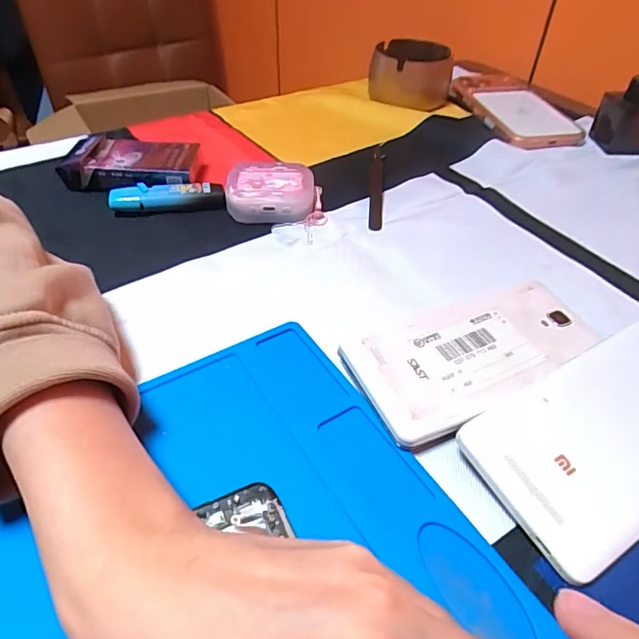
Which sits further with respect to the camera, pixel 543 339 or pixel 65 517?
pixel 543 339

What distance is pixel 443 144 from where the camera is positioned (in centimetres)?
46.8

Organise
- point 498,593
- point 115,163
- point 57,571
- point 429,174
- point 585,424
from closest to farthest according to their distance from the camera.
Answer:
point 57,571 < point 498,593 < point 585,424 < point 115,163 < point 429,174

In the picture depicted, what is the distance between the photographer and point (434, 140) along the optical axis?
47.8 cm

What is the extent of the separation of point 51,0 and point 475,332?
1.14 metres

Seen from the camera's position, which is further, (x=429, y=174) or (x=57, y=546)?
(x=429, y=174)

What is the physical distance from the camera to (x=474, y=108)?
539 millimetres

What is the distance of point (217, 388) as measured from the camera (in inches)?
10.20

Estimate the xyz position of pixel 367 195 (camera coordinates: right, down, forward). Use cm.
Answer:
(3.8, -10.0, 40.1)

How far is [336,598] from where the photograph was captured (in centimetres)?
13.5

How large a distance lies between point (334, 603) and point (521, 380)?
0.531ft

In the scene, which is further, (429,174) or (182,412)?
(429,174)

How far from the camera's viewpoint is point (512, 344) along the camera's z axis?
273mm

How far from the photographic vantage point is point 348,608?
13.2 centimetres

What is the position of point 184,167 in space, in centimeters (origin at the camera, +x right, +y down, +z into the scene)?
(-10.7, -12.0, 39.2)

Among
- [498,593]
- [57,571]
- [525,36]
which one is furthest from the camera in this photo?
[525,36]

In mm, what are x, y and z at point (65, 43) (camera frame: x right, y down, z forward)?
(-536, -581, 1049)

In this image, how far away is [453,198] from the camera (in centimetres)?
40.7

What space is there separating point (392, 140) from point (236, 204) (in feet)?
0.66

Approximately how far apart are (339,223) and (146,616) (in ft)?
0.95

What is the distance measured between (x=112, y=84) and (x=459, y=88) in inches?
33.32

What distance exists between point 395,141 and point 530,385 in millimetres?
313

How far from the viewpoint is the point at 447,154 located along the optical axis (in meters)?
0.46
